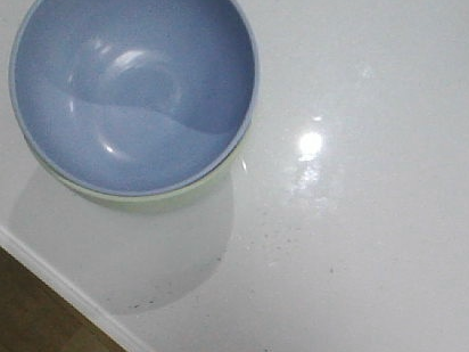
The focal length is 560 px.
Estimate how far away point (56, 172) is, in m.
0.302
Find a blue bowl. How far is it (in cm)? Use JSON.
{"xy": [133, 80], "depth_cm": 36.3}
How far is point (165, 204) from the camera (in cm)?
31.0
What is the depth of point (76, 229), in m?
0.355
